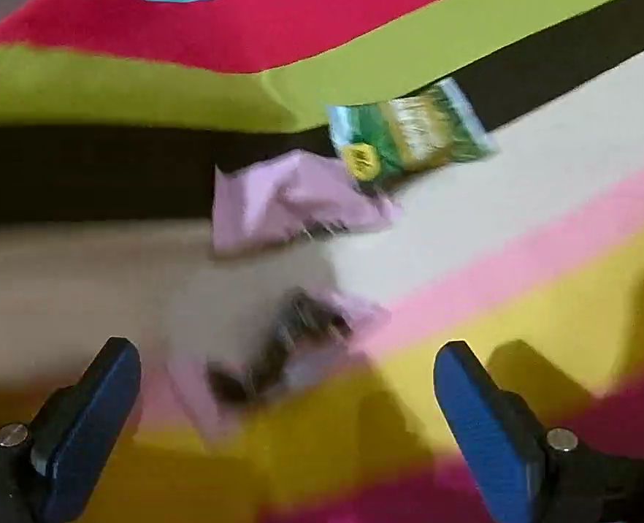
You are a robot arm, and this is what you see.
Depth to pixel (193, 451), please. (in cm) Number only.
13.9

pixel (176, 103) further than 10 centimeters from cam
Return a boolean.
True

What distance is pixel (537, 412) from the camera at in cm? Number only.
12.3

